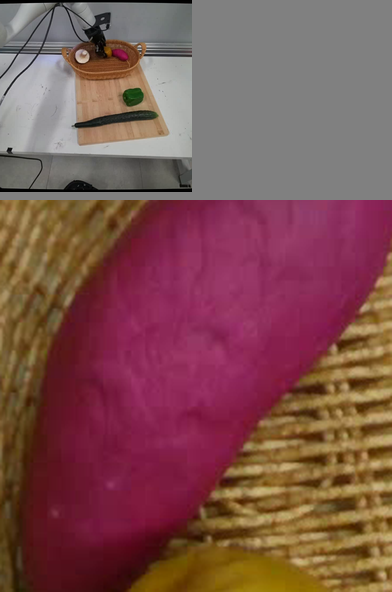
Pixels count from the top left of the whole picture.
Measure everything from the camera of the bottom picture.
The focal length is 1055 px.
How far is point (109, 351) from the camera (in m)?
0.20
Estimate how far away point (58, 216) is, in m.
0.23
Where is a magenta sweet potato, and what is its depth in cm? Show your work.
Location: (205, 354)
Edges: (94, 270), (269, 411)
Apparent span = sqrt((269 - 94)**2 + (411 - 270)**2) = 225 px
Physical span ~ 4.3 cm
Depth = focal length * physical span / apparent span = 1055 * 4.3 / 225 = 20.2 cm
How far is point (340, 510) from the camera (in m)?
0.23
